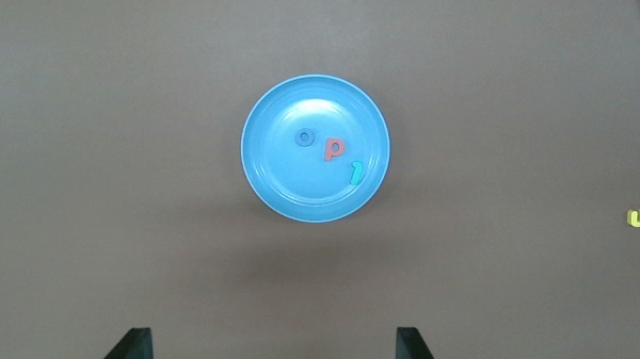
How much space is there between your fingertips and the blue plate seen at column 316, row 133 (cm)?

About 41.8 centimetres.

